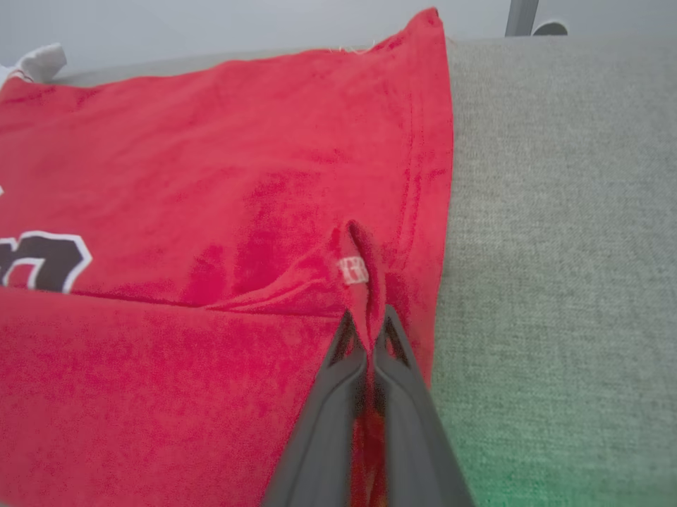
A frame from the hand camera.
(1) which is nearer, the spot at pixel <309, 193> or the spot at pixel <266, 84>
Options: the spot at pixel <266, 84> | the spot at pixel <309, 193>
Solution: the spot at pixel <309, 193>
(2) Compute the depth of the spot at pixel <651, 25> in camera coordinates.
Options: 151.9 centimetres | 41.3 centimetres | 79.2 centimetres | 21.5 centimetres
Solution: 41.3 centimetres
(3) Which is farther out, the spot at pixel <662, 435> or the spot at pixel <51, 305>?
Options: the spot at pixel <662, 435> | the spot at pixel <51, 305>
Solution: the spot at pixel <51, 305>
